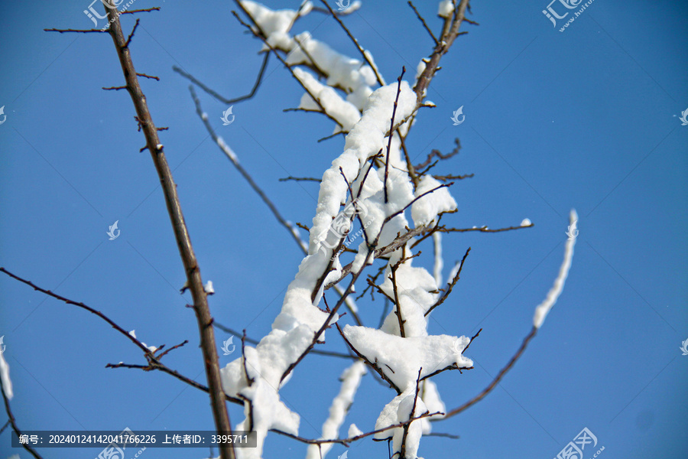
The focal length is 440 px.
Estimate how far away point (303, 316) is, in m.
0.513
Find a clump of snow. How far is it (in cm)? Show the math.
Position in the image: (407, 353)
Endpoints: (347, 339), (472, 362)
Size in pixels = √((472 − 347)² + (362 − 339)²) = 127 px
Physical size ≈ 16.3 cm
Depth = focal length × physical size / size in pixels = 440 × 16.3 / 127 = 56.5 cm
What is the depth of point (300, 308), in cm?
51.7
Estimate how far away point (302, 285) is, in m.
0.536
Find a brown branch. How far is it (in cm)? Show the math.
Position in the image: (353, 278)
Endpoints: (280, 381), (448, 183)
Size in pixels = √((448 − 280)² + (381 − 183)²) = 260 px
Physical size ≈ 27.6 cm
Depth = focal length × physical size / size in pixels = 440 × 27.6 / 260 = 46.7 cm
